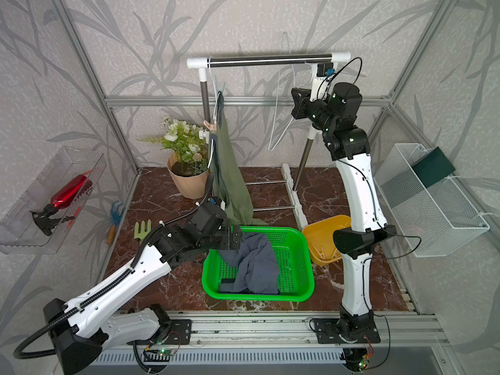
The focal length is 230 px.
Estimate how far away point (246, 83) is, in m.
0.927
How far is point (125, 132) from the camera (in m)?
1.088
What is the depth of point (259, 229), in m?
0.899
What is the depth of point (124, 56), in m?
0.845
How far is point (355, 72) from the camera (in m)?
0.892
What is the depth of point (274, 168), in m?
1.236
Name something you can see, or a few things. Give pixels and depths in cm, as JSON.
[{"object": "green clothespin on hanger", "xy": [223, 89], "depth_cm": 84.1}, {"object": "wooden clothespin on green top", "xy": [210, 127], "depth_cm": 62.6}]
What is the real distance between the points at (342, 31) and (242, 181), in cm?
66.1
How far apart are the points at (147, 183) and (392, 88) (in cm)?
117.8
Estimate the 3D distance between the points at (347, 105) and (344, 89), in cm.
4.6
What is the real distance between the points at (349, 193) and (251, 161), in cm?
73.4
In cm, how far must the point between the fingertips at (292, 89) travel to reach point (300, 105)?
11.0
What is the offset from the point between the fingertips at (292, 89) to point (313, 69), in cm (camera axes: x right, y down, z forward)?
2.6, -0.4, -10.8
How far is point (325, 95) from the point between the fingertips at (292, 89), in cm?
13.0
